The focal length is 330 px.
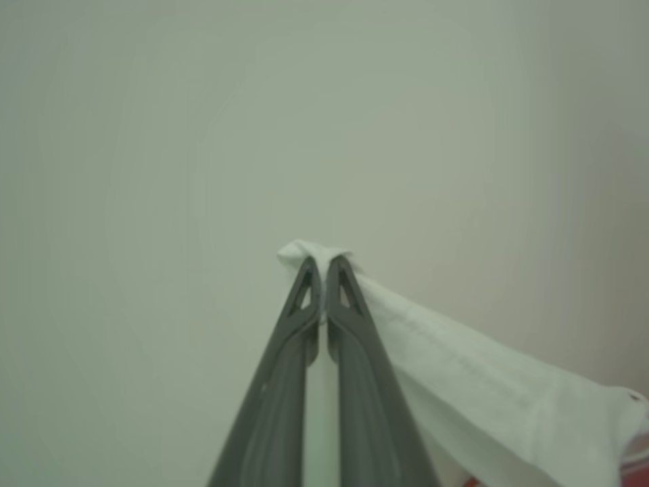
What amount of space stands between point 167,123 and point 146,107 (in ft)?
0.097

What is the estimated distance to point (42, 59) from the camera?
13.55 inches

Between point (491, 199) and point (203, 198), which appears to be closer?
point (203, 198)

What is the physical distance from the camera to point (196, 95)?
1.253ft

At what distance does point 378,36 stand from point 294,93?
0.453 feet

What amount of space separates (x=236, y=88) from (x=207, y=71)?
0.122 feet

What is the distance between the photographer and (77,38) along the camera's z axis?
0.355 m

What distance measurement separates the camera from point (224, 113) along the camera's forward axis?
1.276ft

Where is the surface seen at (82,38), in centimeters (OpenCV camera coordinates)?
(-26.8, -22.8, 35.6)

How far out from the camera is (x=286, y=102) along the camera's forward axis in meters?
0.406

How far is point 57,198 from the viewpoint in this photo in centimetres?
35.7

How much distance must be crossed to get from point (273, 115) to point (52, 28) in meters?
0.256

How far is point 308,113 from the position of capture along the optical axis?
40.9cm

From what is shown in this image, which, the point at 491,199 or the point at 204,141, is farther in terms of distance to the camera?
the point at 491,199

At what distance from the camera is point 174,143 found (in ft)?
1.253

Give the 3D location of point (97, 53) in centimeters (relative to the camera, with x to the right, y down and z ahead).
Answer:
(-25.4, -21.4, 36.2)

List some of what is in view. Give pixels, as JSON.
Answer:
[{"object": "soft red-and-white knit garment", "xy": [495, 406]}]
